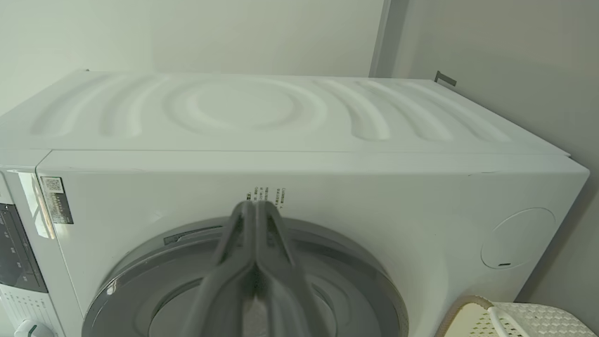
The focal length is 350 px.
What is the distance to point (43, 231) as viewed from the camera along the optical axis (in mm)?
337

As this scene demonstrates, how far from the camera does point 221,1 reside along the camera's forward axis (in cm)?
83.4

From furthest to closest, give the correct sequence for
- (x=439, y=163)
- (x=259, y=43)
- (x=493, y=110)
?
(x=259, y=43)
(x=493, y=110)
(x=439, y=163)

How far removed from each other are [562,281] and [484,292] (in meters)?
0.097

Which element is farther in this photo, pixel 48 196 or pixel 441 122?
pixel 441 122

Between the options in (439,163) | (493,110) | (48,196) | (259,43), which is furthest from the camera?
(259,43)

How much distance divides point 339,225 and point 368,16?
28.13 inches

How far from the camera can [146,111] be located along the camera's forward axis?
0.429 m

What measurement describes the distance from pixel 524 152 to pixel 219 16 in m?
0.701

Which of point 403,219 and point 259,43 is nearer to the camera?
point 403,219

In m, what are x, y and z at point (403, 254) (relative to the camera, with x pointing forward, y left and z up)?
(0.483, -0.134, -0.113)

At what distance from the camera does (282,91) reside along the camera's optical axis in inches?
21.57

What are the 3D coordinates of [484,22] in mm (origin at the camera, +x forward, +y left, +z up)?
(682, -325, 261)

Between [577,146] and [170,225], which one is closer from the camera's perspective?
[170,225]

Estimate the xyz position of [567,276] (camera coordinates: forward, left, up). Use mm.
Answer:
(516, -357, -145)

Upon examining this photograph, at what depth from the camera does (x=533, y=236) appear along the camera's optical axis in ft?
1.709

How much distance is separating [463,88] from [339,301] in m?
0.499

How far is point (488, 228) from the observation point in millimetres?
491

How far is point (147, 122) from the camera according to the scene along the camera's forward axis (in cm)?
39.9

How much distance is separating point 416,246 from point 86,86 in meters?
0.529

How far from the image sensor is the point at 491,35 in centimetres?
66.8

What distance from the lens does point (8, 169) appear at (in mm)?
294

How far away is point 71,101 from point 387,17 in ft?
2.696
